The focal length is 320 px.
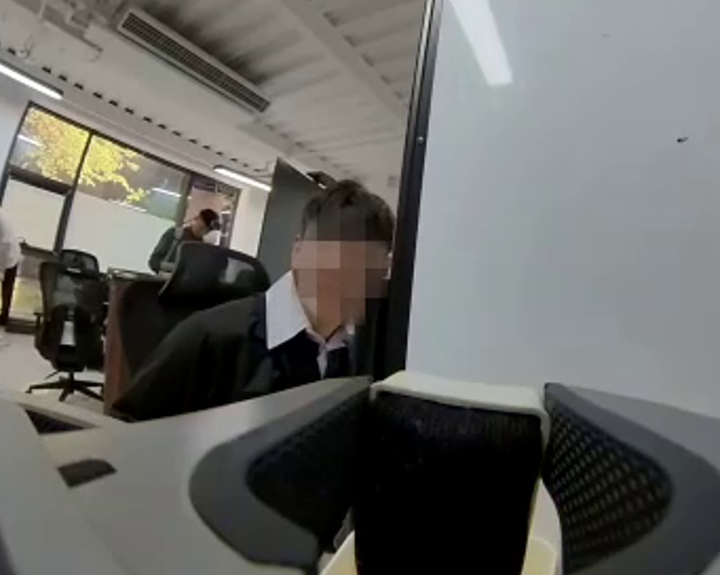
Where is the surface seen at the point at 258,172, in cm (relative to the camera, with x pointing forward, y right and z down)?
(369.8, -125.0, -130.5)

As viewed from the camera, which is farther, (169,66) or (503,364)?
(169,66)

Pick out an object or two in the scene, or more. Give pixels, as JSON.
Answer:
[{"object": "eraser", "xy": [446, 516]}]

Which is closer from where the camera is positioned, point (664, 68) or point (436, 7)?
point (664, 68)

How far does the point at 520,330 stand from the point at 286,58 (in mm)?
2633

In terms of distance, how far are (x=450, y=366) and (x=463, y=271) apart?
6.6 cm

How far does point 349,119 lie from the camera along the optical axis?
2.756m

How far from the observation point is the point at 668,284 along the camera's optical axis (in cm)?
13.2

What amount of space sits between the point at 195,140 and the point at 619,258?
4175 millimetres

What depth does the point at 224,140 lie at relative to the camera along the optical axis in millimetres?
3262

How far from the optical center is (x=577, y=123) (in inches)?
6.46

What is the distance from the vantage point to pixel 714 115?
0.102m

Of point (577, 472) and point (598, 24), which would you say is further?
point (598, 24)

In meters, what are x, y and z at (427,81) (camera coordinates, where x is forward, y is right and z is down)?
(0.245, 0.053, -0.185)

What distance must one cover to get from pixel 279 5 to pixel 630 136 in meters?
2.112

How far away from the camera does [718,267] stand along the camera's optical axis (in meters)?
0.111

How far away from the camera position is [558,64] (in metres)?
0.170

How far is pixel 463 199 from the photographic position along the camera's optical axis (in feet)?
0.710
